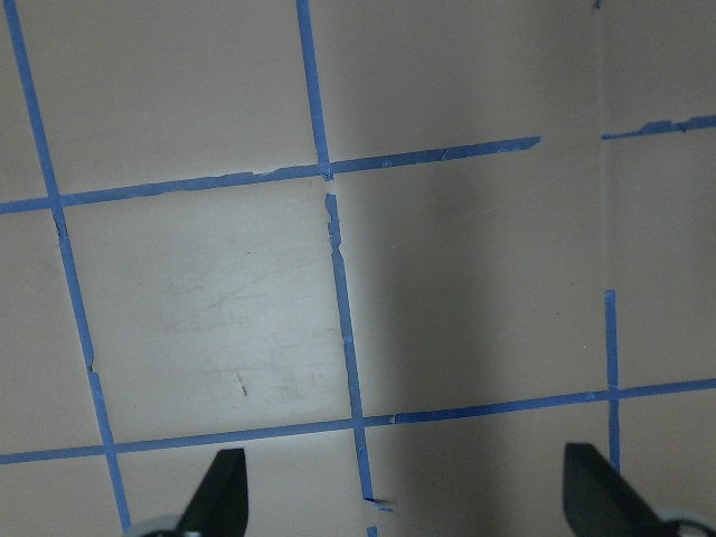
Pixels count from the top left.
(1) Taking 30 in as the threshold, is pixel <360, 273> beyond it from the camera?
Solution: Nope.
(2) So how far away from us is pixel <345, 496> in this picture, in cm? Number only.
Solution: 51.2
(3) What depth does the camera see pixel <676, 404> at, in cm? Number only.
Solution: 49.3
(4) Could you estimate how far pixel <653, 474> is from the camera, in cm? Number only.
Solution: 50.9
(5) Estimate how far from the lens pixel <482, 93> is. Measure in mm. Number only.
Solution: 430
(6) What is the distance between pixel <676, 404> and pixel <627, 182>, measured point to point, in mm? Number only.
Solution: 218
